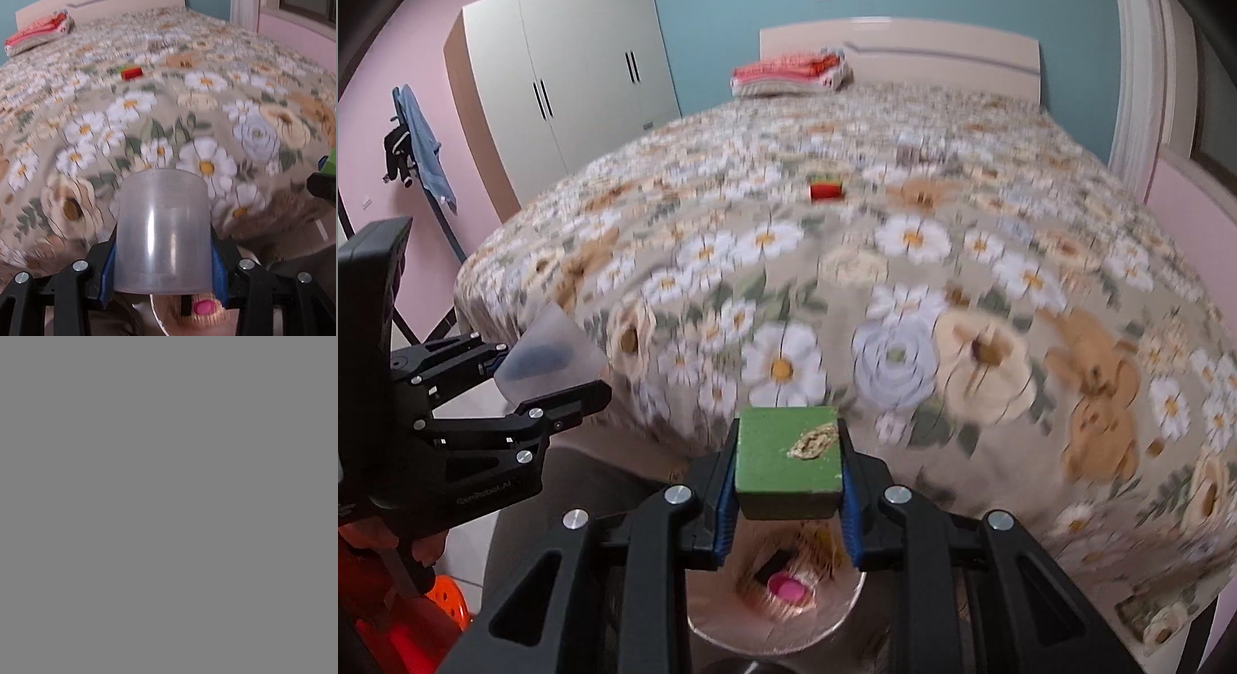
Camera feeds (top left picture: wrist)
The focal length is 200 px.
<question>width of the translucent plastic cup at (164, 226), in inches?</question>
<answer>1.8 in.</answer>
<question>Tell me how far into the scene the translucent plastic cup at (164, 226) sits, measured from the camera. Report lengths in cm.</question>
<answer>8.7 cm.</answer>
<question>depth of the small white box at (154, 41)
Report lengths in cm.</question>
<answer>49.4 cm.</answer>
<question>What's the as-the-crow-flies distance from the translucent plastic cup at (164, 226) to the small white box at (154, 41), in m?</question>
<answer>0.586 m.</answer>
